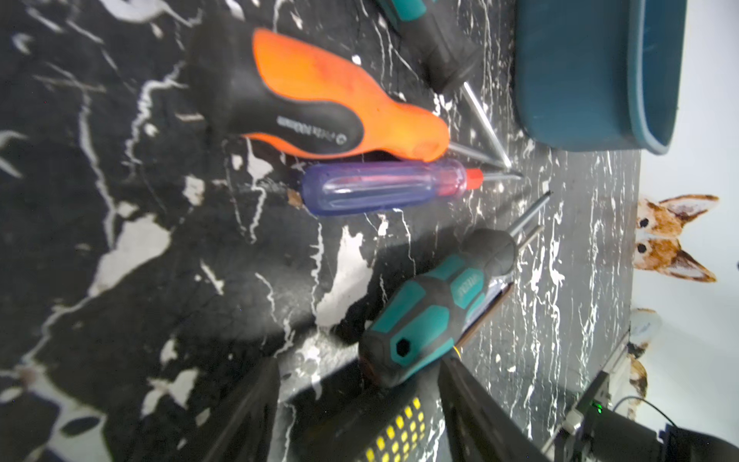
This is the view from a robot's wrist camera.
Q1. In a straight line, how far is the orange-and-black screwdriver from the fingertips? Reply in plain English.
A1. Close to 9.0 cm.

